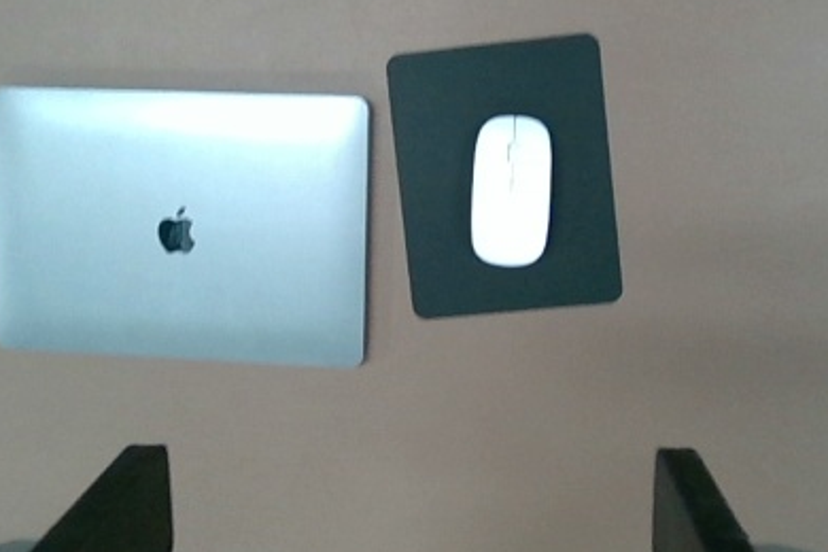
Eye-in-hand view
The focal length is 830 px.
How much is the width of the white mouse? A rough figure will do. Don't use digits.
Six centimetres.

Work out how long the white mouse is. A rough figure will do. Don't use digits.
Eleven centimetres.

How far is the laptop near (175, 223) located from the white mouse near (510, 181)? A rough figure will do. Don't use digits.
Twenty-seven centimetres.

